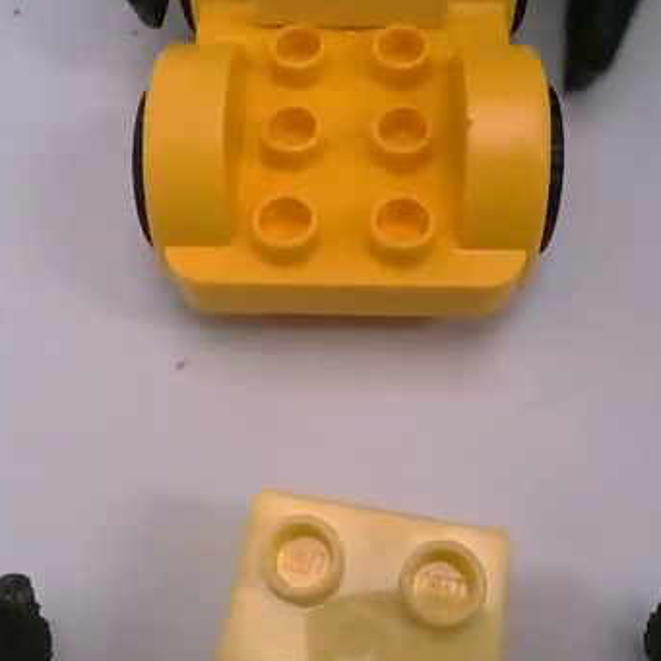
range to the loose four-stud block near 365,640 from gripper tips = 0.9 cm
